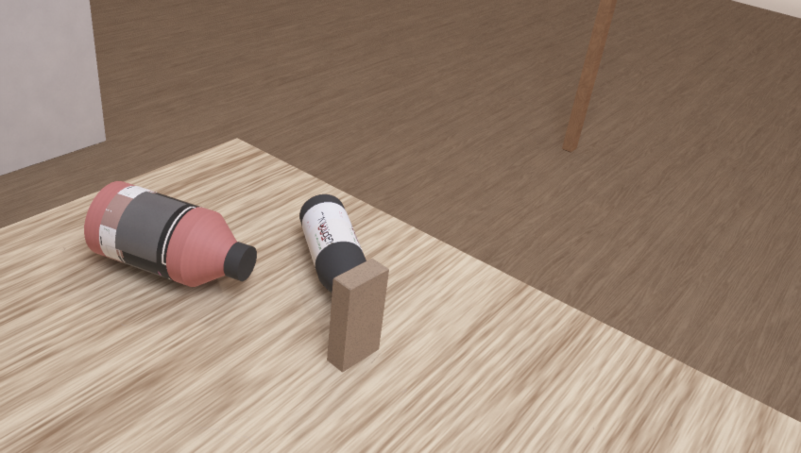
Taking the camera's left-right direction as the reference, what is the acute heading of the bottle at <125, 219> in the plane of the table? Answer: 21°
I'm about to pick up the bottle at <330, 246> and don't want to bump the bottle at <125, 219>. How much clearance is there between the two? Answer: 49 millimeters
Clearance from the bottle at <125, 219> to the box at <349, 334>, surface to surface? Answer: 96 millimeters
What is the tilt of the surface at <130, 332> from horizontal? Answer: 0°
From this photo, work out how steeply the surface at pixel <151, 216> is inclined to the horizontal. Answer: 29°
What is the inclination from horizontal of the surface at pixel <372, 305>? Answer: 90°
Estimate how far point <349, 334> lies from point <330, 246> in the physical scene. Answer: 105 millimeters
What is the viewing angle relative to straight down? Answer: 57°
